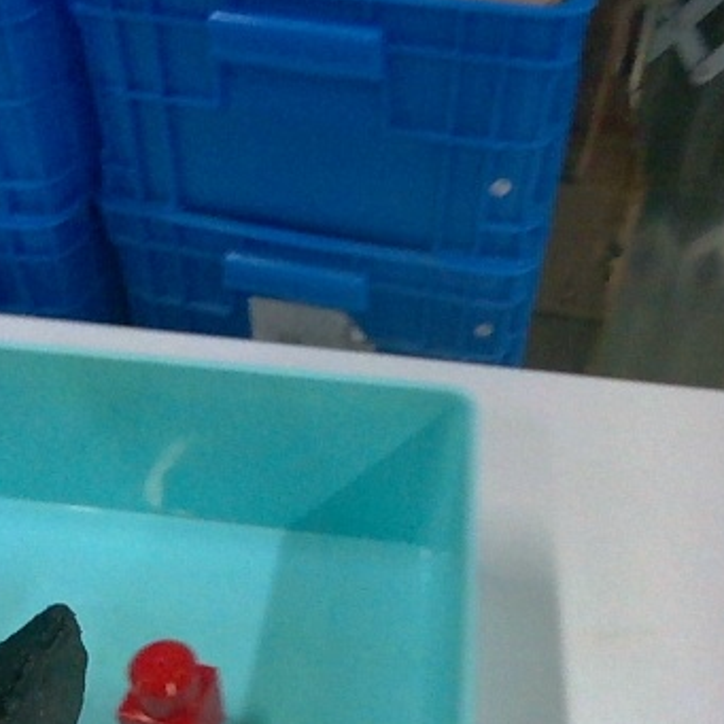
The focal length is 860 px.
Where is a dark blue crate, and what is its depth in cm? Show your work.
Location: (196, 270)
Opposite edges: (120, 263), (532, 304)
Size in pixels = √((532 - 120)² + (304 - 263)²) = 414 px
Physical size ≈ 30.5 cm
Distance from the camera = focal length · physical size / size in pixels = 860 · 30.5 / 414 = 63.4 cm
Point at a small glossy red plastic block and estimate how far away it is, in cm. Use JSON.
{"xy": [173, 714], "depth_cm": 32.0}
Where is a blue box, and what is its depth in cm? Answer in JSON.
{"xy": [300, 105], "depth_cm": 52.5}
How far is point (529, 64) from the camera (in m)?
0.479
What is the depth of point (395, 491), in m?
0.415
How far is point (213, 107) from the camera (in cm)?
54.0
